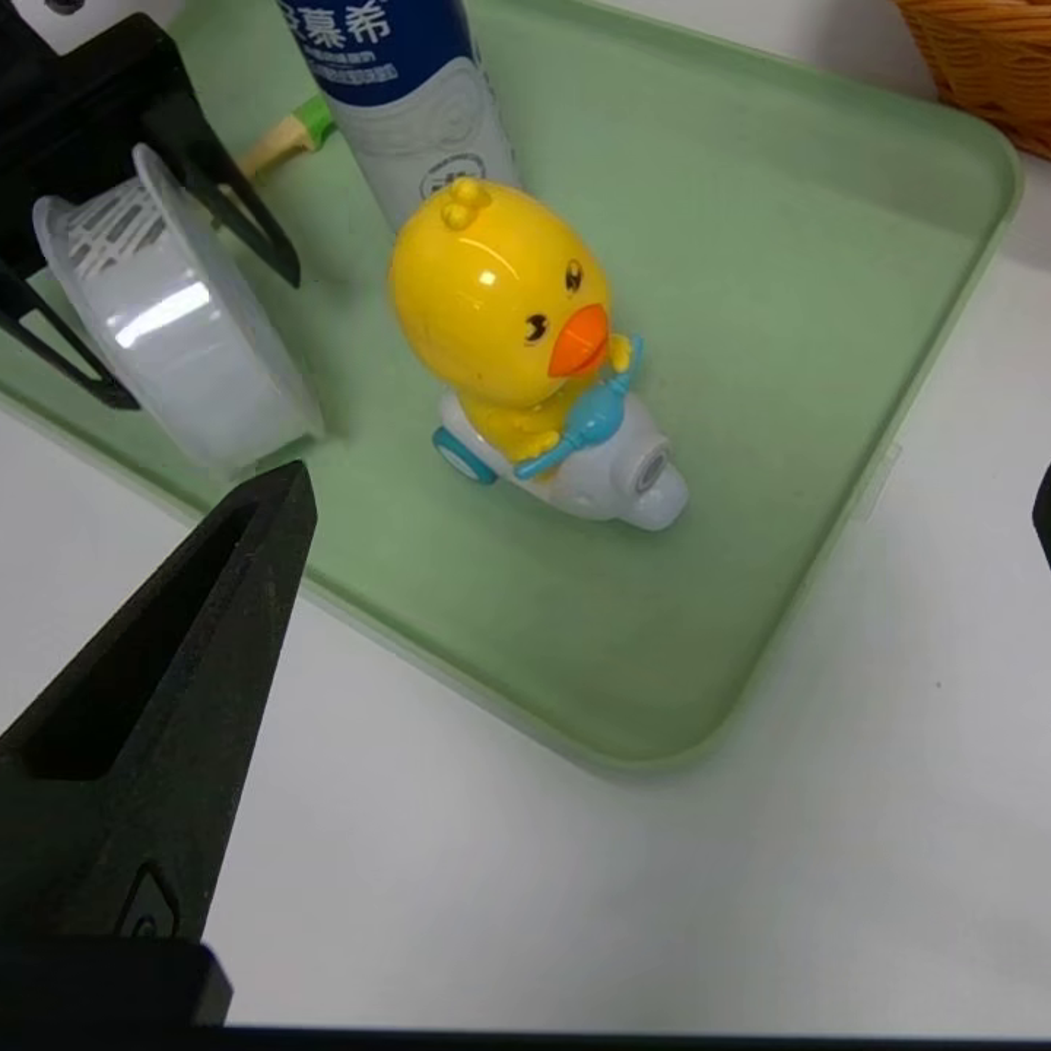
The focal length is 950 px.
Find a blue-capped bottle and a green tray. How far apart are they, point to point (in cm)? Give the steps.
Blue-capped bottle: pixel (390, 53), depth ≈ 25.4 cm
Green tray: pixel (787, 199), depth ≈ 35.5 cm
Difference in the image plane ≈ 12.8 cm
Depth difference = 35.5 - 25.4 = 10.1 cm
Total distance = √(difference in the image plane² + depth difference²) = √(12.8² + 10.1²) = 16.3 cm
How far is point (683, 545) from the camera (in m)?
0.310
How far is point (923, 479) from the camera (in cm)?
30.8
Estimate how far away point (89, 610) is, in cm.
34.0
